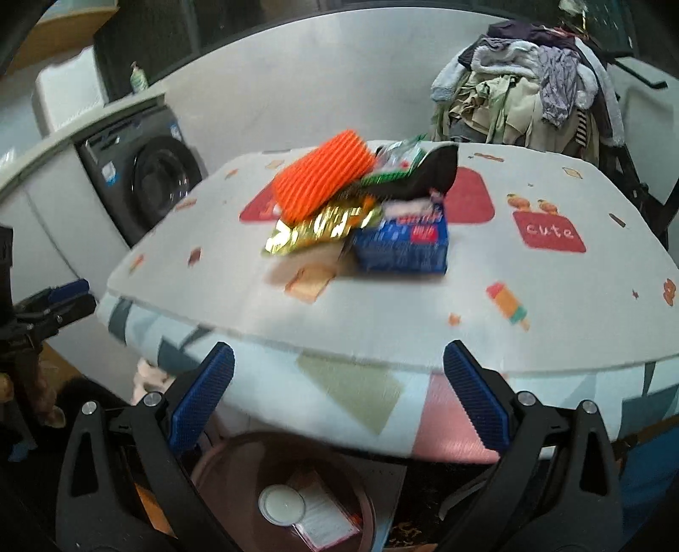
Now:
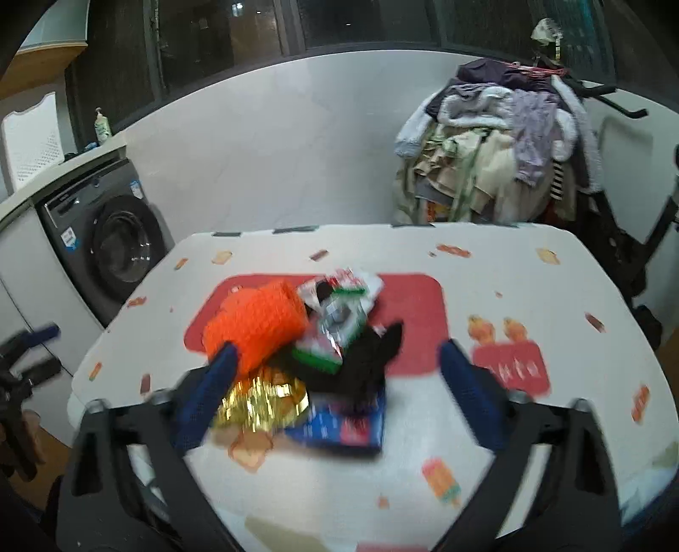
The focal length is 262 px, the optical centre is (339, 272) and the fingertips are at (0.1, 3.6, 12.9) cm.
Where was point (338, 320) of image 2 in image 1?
[402, 151]
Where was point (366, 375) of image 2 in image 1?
[432, 180]
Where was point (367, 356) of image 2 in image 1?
[435, 156]
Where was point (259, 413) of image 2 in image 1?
[329, 226]
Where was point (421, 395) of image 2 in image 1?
[475, 238]
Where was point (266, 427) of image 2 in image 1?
[338, 233]
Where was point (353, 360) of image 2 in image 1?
[421, 166]
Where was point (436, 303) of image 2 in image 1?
[478, 184]
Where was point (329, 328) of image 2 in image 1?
[396, 156]
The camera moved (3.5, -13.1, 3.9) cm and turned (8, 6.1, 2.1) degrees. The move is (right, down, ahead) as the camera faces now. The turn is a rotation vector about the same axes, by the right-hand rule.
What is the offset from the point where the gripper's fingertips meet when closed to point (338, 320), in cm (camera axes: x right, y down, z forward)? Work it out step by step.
In image 1: (402, 151)
Lens distortion: too large to triangulate
Estimated depth ≈ 22.0 cm
Right of the camera = (x − centre x) × depth ÷ focal length = (338 − 339) × 22.0 ÷ 262 = -0.1 cm
Down from the camera = (y − centre y) × depth ÷ focal length = (320 − 272) × 22.0 ÷ 262 = 4.0 cm
From the fingertips = (right, down, depth) − fingertips = (-0.1, 4.0, 22.0) − (0.1, 3.6, 12.9) = (-0.2, 0.4, 9.1) cm
Between the fingers? no
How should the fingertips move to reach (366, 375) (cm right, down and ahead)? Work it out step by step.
In image 1: (432, 180)
Lens distortion: too large to triangulate
Estimated depth ≈ 17.2 cm
Right of the camera ≈ 1.9 cm
Down from the camera ≈ 7.3 cm
From the fingertips = (right, down, depth) − fingertips = (1.9, 7.3, 17.2) − (0.1, 3.6, 12.9) = (1.8, 3.7, 4.3) cm
Between the fingers? no
